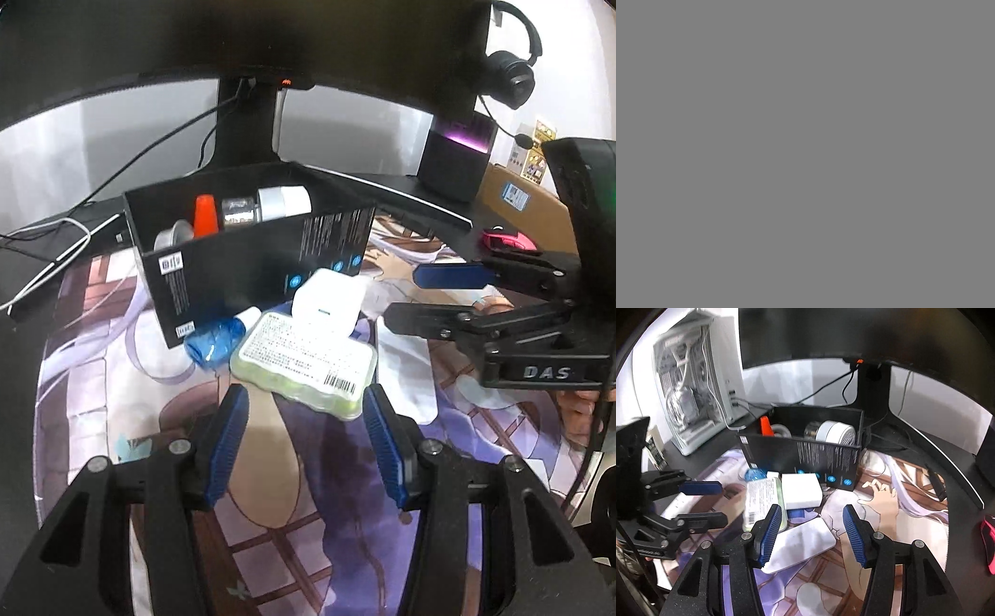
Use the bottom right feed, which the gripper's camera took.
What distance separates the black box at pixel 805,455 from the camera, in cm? 17.5
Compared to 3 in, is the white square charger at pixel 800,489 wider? No
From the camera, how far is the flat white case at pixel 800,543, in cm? 14.1
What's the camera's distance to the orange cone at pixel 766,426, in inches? 7.4
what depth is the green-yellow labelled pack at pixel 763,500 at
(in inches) 6.7
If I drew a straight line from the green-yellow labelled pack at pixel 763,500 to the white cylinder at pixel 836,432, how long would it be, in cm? 13.5
